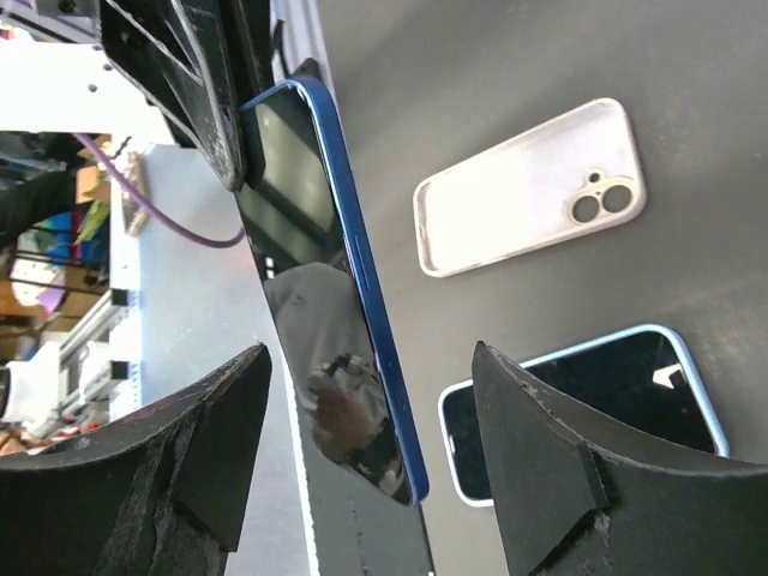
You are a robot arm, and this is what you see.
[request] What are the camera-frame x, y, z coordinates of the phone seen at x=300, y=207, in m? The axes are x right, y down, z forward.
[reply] [-0.026, -0.026, 0.146]
